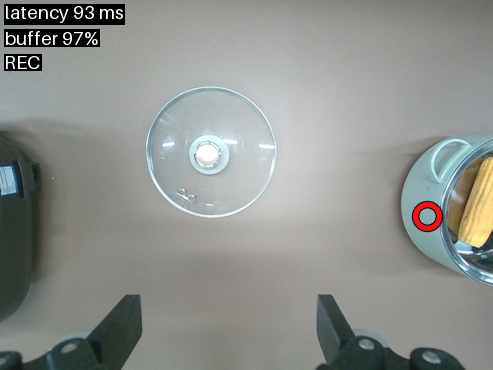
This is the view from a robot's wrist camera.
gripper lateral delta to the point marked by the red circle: 29.7cm right
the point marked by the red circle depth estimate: 47.5cm
